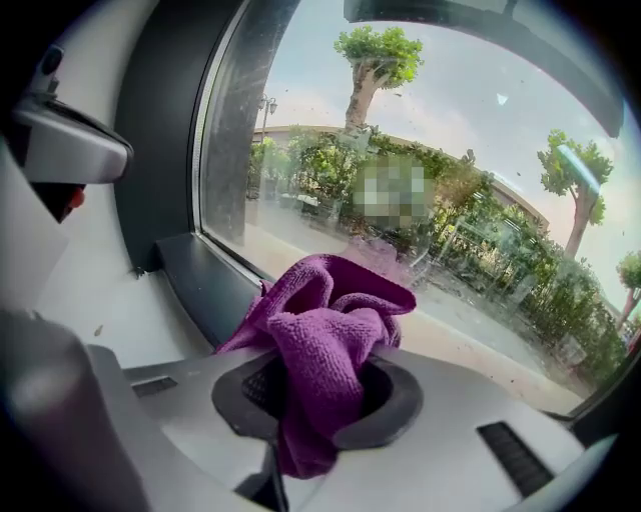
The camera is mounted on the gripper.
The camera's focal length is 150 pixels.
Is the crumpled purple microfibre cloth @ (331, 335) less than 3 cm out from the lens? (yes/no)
No.

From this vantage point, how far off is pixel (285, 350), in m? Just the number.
0.067

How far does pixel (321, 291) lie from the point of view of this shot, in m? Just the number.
0.092

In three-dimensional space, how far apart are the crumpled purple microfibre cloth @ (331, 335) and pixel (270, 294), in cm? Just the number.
4.1

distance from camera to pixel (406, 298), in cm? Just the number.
9.1

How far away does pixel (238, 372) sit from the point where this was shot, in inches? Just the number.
2.2

